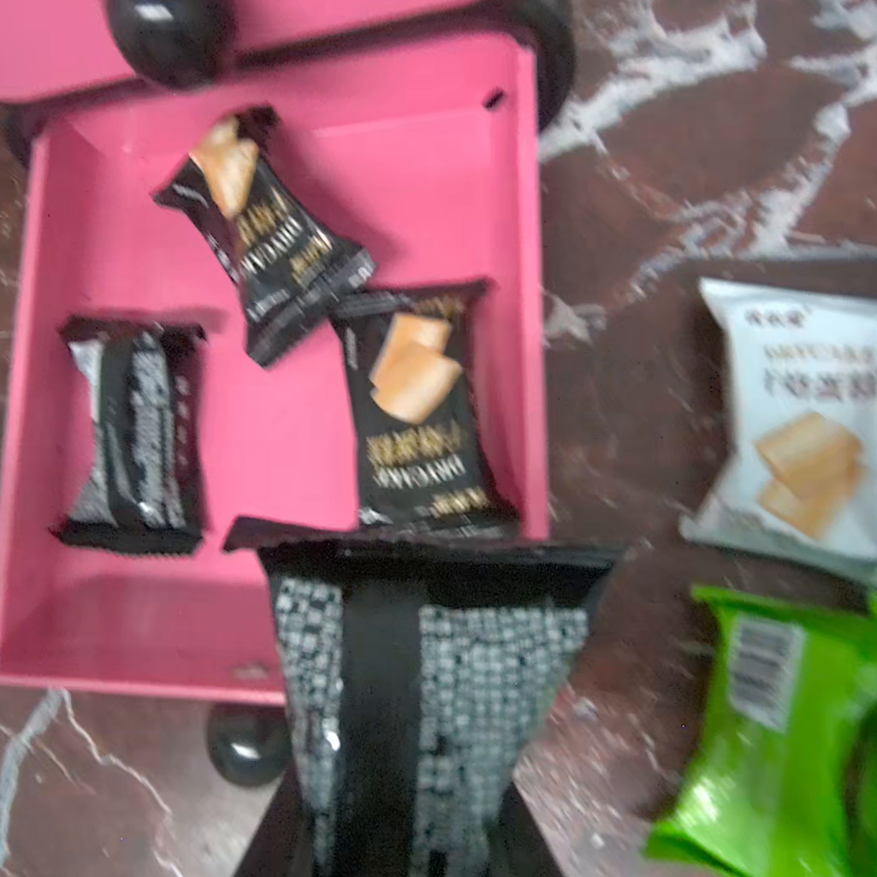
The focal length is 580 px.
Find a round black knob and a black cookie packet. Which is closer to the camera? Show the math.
Round black knob: pixel (170, 16), depth ≈ 12.9 cm
Black cookie packet: pixel (296, 265), depth ≈ 18.7 cm
Depths: 12.9 < 18.7
Answer: round black knob
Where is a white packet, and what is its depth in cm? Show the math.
Pixel: (797, 500)
Edges: (783, 557), (805, 293)
Apparent span = sqrt((805 - 783)^2 + (557 - 293)^2) = 265 px
Physical span ≈ 7.2 cm
Depth = focal length * physical span / apparent span = 580 * 7.2 / 265 = 15.8 cm
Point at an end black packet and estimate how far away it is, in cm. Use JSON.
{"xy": [404, 329], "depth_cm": 18.3}
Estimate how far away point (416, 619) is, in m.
0.073
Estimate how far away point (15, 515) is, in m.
0.190
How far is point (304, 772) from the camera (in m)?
0.074
